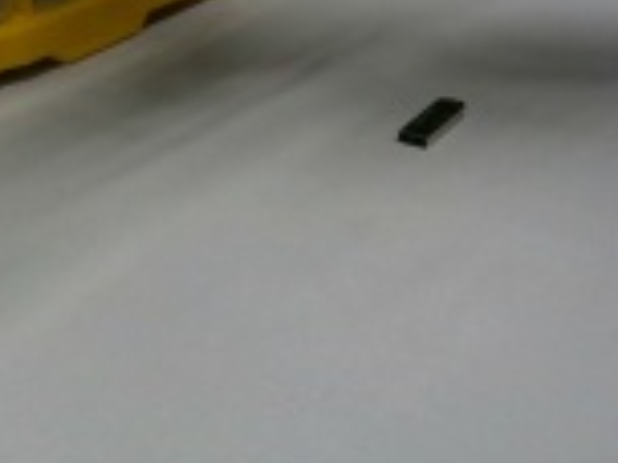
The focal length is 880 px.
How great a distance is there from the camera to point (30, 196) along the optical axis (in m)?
0.29

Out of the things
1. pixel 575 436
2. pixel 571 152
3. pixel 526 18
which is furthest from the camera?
pixel 526 18

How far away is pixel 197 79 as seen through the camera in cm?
38.2

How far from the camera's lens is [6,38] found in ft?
1.19

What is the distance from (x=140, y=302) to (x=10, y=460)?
0.06 meters

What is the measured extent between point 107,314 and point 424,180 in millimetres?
121

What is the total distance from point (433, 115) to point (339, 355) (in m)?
0.14

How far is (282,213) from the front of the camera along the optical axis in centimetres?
28.3

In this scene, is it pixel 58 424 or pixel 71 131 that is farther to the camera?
pixel 71 131

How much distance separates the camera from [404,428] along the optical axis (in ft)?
0.67

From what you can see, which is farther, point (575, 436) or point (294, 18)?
point (294, 18)

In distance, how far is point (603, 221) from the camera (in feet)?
0.92

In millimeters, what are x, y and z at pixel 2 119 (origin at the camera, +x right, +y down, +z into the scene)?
(-125, -45, 347)

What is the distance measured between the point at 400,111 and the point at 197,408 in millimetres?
179

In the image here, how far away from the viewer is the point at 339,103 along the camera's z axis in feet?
1.17

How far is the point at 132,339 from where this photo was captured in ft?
0.75

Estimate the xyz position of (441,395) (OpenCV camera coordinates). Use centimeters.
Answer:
(3.1, 3.9, 21.2)

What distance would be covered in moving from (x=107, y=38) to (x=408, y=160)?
0.578ft

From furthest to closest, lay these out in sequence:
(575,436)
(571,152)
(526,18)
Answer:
(526,18) > (571,152) > (575,436)

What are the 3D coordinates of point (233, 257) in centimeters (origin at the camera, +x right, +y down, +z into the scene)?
(-2.3, 0.8, 26.2)

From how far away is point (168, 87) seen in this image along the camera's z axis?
37.4 centimetres

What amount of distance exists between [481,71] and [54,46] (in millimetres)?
188
